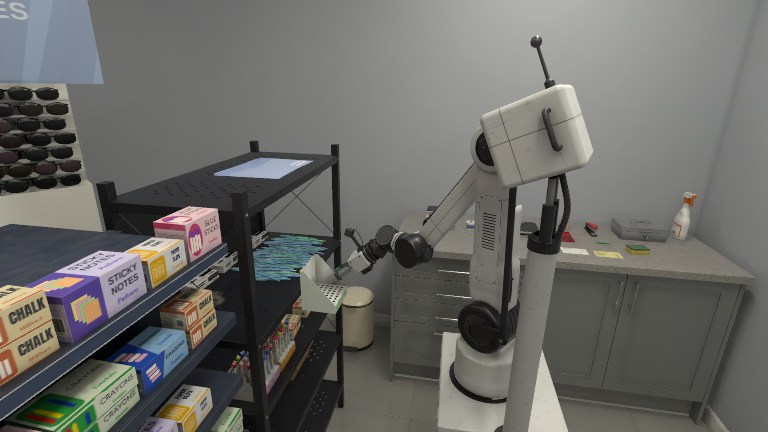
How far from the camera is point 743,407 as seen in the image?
1.921 meters

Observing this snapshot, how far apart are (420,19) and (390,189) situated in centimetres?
103.9

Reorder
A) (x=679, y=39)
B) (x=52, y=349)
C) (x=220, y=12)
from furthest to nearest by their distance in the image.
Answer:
(x=220, y=12) → (x=679, y=39) → (x=52, y=349)

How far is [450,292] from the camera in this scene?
7.176ft

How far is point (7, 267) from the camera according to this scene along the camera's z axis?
2.788ft

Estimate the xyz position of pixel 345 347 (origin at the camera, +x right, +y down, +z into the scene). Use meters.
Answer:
(-0.259, 0.883, 2.678)

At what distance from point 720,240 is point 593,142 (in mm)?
842

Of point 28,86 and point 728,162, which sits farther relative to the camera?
point 728,162

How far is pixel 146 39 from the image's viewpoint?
104.11 inches

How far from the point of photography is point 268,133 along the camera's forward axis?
2.696m

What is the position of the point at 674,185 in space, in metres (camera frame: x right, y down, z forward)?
(1.709, -0.179, 2.346)

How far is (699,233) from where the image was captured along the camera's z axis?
2356mm

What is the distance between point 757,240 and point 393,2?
2236mm

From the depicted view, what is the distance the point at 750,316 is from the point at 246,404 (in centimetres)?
229.7

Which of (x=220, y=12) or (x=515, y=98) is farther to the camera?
(x=220, y=12)

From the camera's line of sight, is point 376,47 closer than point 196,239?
No

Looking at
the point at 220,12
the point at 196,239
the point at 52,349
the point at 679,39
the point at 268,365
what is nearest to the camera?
the point at 52,349

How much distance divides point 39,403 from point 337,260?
4.403ft

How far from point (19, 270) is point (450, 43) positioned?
2.189 meters

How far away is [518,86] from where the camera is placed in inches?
91.76

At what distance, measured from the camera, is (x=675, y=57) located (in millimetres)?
2149

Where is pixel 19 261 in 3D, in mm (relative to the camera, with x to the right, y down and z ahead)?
(-803, 100, 878)

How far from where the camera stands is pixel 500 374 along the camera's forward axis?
98.4 cm
